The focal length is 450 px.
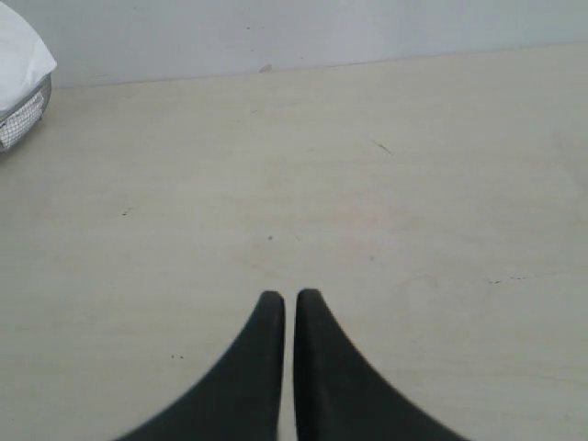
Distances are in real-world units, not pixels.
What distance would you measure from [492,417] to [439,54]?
48.2 cm

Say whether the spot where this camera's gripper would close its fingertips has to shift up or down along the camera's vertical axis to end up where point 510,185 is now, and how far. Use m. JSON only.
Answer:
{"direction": "up", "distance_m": 0.046}

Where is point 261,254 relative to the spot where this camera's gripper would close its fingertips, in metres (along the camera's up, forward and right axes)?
(-0.011, 0.255, -0.025)

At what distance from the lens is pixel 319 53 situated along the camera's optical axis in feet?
2.06

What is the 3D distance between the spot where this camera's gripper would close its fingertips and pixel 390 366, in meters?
0.18

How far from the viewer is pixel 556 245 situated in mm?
332

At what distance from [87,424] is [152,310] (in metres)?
0.09

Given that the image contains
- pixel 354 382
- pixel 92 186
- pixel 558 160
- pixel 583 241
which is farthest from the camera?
pixel 92 186

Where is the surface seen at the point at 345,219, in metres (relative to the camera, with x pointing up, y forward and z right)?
(-0.015, 0.391, 0.046)

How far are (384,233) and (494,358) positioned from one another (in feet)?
0.41

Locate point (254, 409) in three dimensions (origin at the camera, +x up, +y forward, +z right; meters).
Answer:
(-0.030, 0.066, -0.006)

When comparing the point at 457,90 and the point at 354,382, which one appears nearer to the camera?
the point at 354,382

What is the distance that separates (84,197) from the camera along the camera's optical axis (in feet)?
1.59

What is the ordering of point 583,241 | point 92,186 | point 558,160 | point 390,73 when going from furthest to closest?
point 390,73
point 92,186
point 558,160
point 583,241

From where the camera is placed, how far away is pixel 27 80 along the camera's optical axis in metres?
0.60

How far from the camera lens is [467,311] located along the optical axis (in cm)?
30.2

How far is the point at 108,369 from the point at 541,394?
26.9 centimetres

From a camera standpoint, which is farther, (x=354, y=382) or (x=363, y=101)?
(x=363, y=101)

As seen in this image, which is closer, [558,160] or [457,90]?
[558,160]

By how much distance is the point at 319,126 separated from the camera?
0.52 metres

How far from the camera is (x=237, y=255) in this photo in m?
0.38

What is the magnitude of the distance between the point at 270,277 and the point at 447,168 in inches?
7.76

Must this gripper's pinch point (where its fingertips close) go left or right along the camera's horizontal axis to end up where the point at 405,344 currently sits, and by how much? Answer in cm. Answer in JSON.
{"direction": "right", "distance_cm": 7.3}

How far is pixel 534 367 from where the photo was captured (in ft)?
0.87

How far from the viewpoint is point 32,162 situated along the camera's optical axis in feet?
1.87

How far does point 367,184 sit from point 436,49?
0.28m

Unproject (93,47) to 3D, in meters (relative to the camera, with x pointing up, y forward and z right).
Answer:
(0.229, 0.675, -0.294)
